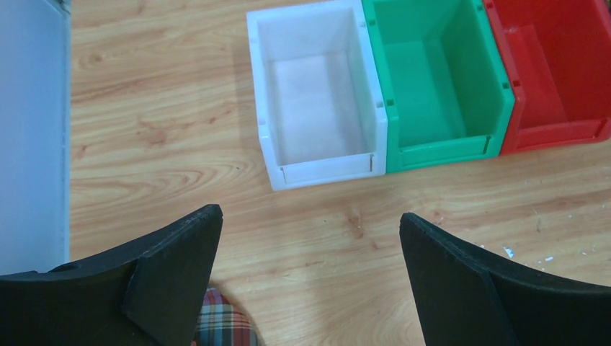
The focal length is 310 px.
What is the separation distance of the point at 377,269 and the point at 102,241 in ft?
1.011

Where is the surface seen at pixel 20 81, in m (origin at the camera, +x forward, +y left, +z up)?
(0.361, 0.340, 0.111)

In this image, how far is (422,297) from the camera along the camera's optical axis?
117 mm

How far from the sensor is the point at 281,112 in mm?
377

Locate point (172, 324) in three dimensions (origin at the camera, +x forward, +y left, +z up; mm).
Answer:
(100, 45, -48)

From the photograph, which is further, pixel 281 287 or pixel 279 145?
pixel 279 145

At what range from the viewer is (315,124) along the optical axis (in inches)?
14.64

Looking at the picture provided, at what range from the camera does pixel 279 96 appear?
0.382m

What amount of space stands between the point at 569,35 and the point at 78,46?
0.603m

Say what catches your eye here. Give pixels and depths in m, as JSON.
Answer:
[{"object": "white bin", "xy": [324, 169], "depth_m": 0.319}]

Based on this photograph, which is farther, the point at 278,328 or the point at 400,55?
the point at 400,55

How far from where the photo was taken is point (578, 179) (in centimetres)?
34.9

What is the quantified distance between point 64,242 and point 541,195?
548 millimetres

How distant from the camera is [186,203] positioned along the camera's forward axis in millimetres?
356

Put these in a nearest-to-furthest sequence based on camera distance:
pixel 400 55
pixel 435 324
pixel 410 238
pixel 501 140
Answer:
pixel 435 324 < pixel 410 238 < pixel 501 140 < pixel 400 55

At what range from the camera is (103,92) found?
0.391 m

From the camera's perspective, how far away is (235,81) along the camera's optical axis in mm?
390

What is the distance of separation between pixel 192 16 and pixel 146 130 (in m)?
0.167
